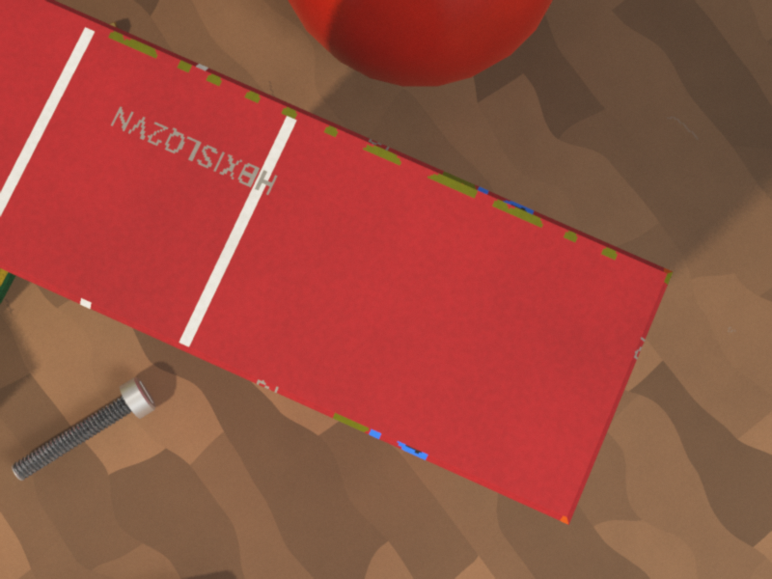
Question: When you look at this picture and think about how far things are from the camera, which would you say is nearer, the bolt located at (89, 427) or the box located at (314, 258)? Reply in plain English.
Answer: Between the bolt located at (89, 427) and the box located at (314, 258), the one more in the foreground is the box.

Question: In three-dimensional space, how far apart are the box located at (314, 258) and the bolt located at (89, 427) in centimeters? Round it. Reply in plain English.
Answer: The bolt located at (89, 427) lies at a distance from the box located at (314, 258) of about 18 centimeters.

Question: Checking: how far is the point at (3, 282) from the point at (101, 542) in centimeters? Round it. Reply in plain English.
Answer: A straight line from the point at (3, 282) to the point at (101, 542) would be 8 centimeters long.

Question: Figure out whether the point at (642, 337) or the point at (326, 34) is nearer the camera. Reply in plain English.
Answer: In this photo, of the point at (326, 34) and the point at (642, 337), the one closer to the camera is the point at (642, 337).

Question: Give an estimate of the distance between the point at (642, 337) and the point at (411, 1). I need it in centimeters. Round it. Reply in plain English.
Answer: The point at (642, 337) and the point at (411, 1) are 15 centimeters apart.

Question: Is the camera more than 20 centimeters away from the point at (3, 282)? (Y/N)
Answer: Y.

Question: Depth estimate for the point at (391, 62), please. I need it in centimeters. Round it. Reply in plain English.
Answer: The point at (391, 62) lies at roughly 28 centimeters from the camera.

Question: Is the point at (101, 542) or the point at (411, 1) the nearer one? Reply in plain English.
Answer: Between the point at (101, 542) and the point at (411, 1), the one that comes first in depth is the point at (411, 1).

